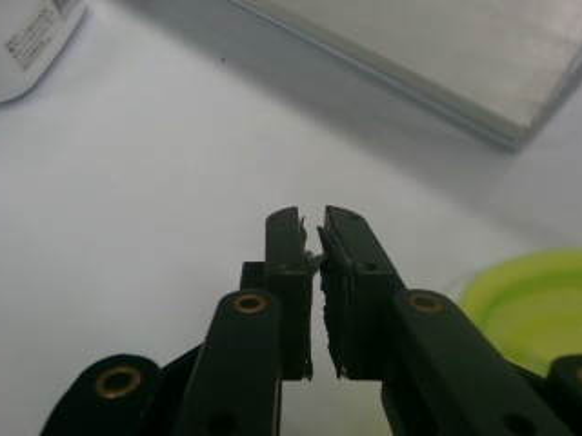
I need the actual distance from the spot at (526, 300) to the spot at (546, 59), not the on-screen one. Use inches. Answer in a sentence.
Measured point to point, the spot at (526, 300) and the spot at (546, 59) are 5.1 in apart.
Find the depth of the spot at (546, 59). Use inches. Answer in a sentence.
The spot at (546, 59) has a depth from the camera of 8.1 in.
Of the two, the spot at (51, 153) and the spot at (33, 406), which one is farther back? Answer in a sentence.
Looking at the spot at (51, 153) and the spot at (33, 406), the one further back is the spot at (51, 153).
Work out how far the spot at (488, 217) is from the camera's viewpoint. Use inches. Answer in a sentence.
In camera coordinates, the spot at (488, 217) has a depth of 7.1 in.
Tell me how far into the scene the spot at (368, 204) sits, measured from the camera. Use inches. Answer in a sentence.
The spot at (368, 204) has a depth from the camera of 7.2 in.
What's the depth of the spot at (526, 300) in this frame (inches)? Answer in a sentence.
The picture puts the spot at (526, 300) at a depth of 6.3 in.
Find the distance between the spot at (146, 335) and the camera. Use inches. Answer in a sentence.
The distance between the lens and the spot at (146, 335) is 6.3 in.
